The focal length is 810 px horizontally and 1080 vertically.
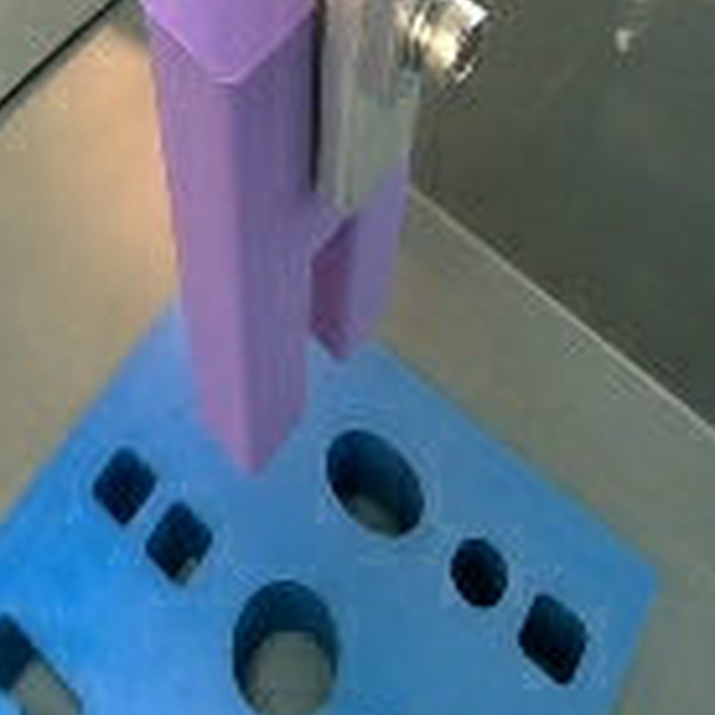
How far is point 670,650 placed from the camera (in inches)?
15.15

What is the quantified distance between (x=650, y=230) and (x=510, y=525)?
0.133 meters

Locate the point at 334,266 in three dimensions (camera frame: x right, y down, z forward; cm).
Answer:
(-0.6, -1.6, 18.4)

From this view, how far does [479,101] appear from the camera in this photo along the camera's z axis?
0.430 metres

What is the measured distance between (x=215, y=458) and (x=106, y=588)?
0.061 meters

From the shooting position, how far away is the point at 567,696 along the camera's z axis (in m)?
0.323

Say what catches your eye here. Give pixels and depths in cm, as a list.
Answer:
- peg (246,215): 13.5 cm

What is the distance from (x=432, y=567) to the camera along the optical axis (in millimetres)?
340

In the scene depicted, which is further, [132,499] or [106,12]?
[106,12]

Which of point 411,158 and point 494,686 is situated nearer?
point 494,686

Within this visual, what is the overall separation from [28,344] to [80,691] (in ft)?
0.565

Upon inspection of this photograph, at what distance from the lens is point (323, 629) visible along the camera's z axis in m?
0.346

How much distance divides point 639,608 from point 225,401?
222 mm

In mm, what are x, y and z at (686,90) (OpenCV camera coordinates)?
(139, -86, 356)

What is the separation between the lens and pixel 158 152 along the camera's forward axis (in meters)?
0.489

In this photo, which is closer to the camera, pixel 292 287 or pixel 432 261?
pixel 292 287

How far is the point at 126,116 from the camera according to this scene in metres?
0.499

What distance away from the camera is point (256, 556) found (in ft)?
1.106
